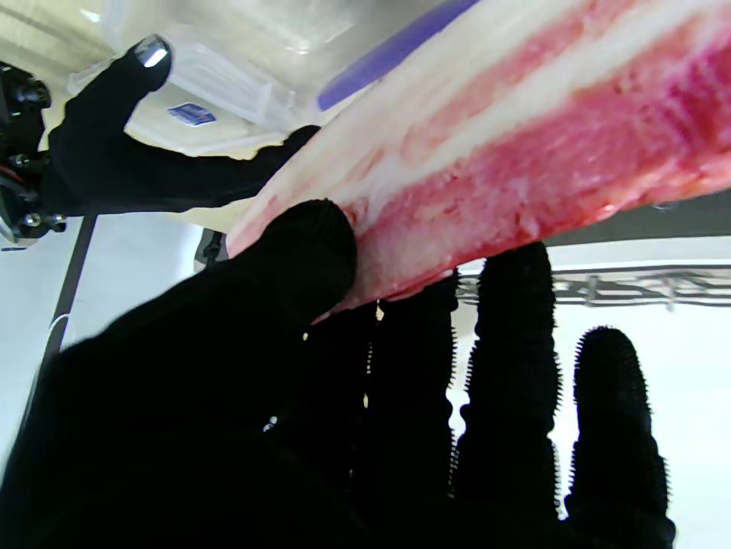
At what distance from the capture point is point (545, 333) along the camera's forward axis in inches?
4.53

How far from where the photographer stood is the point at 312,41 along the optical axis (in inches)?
11.74

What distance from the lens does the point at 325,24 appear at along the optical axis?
0.921ft

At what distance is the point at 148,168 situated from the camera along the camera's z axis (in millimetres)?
258

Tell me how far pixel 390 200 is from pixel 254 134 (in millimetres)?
378

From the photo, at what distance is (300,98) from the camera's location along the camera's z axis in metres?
0.345

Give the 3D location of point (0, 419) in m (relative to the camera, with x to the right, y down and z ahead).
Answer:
(-0.833, 0.330, 0.924)

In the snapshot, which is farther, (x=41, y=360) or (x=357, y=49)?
(x=41, y=360)

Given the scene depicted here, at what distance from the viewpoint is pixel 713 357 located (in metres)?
0.394

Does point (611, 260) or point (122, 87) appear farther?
point (611, 260)

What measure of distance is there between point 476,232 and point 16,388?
1.233m

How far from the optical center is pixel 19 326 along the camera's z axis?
0.969m

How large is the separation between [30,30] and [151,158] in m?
0.203

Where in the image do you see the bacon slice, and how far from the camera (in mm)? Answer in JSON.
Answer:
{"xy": [547, 129], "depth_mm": 84}

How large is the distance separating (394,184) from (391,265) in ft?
0.067

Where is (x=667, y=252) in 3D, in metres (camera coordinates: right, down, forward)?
(0.320, -0.024, 0.444)

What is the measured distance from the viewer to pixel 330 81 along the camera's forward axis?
33.1cm

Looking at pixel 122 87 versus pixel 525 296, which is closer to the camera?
pixel 525 296
